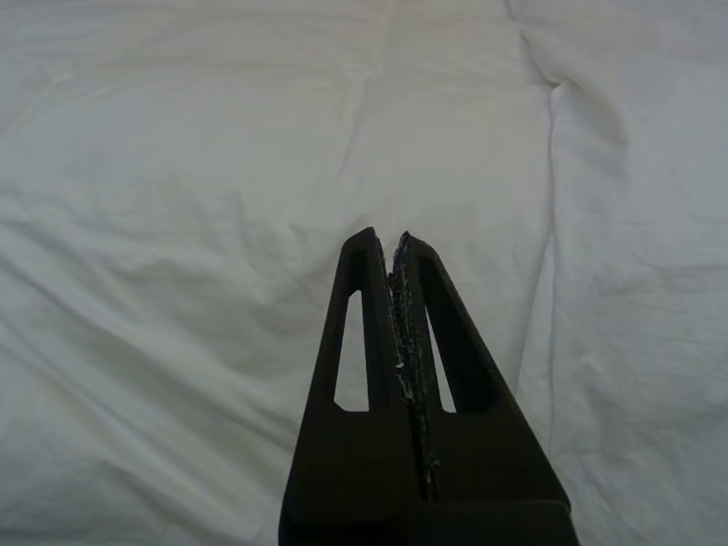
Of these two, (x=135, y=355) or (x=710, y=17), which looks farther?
(x=710, y=17)

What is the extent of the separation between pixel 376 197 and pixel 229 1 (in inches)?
24.39

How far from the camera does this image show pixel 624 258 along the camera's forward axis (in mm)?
368

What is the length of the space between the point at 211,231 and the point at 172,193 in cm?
4.8

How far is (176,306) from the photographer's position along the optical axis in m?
0.424

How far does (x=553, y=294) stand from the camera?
14.85 inches

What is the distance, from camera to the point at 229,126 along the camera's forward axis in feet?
1.554

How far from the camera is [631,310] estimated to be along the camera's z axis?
0.367 m

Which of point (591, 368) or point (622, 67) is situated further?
point (622, 67)

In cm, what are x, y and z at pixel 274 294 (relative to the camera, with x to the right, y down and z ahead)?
(-7.0, 1.6, 41.7)

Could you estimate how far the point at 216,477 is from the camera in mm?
448

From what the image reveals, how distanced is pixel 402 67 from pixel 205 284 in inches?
13.50

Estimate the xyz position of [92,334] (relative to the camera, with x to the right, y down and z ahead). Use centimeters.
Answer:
(-22.1, 5.0, 42.7)

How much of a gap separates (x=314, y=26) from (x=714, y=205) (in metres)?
0.559

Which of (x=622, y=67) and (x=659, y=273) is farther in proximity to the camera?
(x=622, y=67)

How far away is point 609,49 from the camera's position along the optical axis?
1.713 ft

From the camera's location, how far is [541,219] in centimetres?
40.0

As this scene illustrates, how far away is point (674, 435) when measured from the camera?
0.364 metres

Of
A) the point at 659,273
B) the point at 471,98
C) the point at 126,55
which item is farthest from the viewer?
the point at 126,55

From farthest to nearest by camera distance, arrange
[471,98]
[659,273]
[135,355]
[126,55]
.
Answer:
[126,55] → [471,98] → [135,355] → [659,273]

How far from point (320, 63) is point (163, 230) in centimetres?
29.1

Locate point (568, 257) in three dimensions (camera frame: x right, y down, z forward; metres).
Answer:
(0.144, -0.011, 0.378)

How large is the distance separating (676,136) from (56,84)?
1.835 ft
